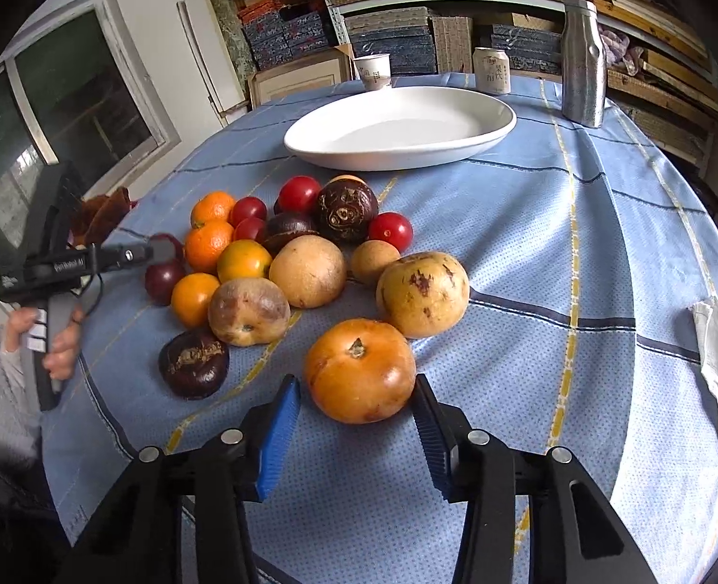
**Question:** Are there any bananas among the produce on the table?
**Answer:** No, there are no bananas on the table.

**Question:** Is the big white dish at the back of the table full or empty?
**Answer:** Empty

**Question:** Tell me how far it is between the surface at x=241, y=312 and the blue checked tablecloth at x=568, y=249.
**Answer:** around 19.3 cm

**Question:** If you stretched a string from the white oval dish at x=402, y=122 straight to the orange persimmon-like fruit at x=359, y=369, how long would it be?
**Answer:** around 32.6 cm

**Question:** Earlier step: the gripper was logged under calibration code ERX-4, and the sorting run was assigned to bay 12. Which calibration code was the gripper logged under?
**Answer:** Calibration code ERX-4

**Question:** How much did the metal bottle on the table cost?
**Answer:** I can't tell the bottle's price from a photo.

